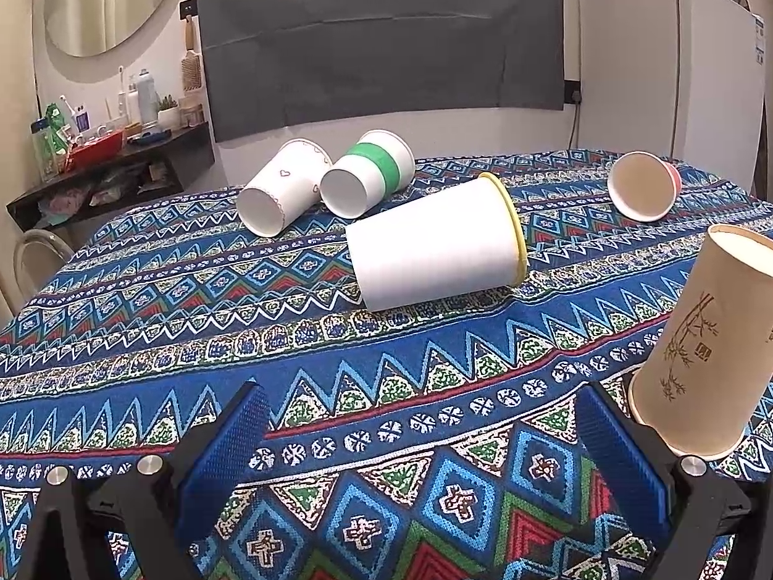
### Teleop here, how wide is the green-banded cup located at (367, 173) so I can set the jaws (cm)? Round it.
6

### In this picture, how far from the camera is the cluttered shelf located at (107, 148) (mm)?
719

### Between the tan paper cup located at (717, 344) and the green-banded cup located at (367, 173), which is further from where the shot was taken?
green-banded cup

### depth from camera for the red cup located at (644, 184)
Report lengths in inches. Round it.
13

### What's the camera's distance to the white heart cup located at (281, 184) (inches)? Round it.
13

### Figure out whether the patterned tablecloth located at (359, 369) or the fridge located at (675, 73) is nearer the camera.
patterned tablecloth

